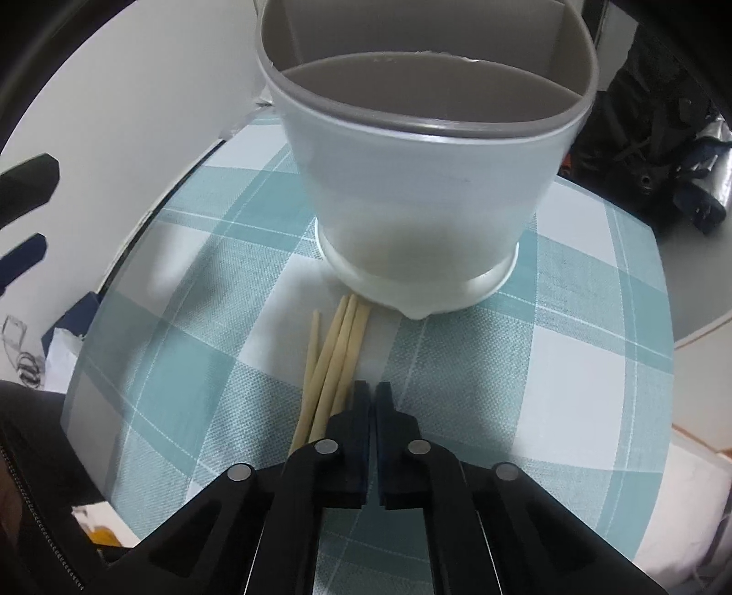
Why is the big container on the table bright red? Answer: It isn't red; it's white and grey.
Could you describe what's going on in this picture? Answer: A black gripper reaches over a table covered with a teal and white checked cloth. A few thin wooden sticks that look like chopsticks lie on the cloth, next to a pale container with a divider inside. Dark equipment and pale surfaces are visible around the table.
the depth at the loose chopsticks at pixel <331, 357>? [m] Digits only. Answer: 0.134
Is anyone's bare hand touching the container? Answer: No, no hand is touching it.
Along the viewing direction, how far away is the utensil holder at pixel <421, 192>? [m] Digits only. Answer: 0.066
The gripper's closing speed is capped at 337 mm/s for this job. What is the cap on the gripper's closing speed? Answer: 337 mm/s
